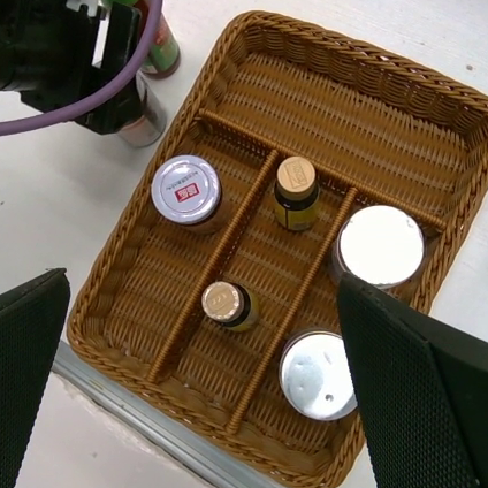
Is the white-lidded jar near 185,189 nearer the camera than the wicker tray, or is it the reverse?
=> Should be the white-lidded jar.
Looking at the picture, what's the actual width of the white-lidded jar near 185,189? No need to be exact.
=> Approximately 63 mm.
